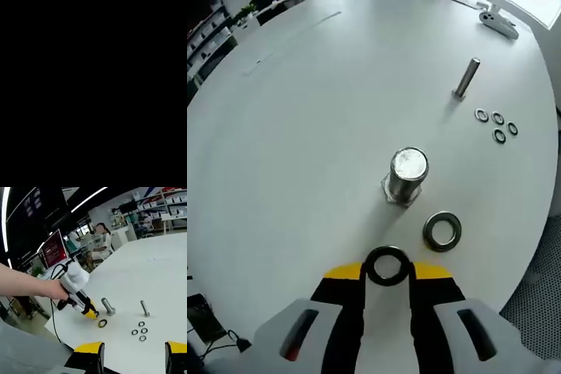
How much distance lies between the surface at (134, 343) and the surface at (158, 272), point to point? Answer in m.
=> About 0.345 metres.
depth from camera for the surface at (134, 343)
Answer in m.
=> About 0.253 metres.
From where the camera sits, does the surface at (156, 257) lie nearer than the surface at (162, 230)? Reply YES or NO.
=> YES.
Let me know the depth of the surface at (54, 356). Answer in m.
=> About 0.372 metres.
